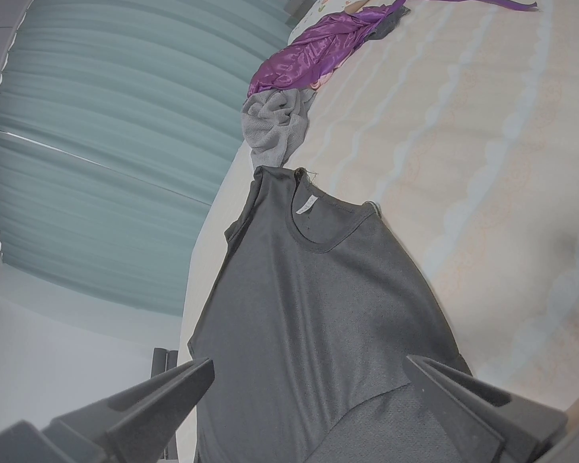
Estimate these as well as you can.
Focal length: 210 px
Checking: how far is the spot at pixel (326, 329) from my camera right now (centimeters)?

~16.6 cm

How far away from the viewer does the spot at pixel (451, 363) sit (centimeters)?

~7.7 cm

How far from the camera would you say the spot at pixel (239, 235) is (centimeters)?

~45.8 cm

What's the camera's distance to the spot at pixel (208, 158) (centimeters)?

~157.3 cm

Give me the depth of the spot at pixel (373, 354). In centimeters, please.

~11.7 cm

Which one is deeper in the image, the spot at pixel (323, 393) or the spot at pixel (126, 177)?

The spot at pixel (126, 177)

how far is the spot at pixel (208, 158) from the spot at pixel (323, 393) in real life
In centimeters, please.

~174.1 cm

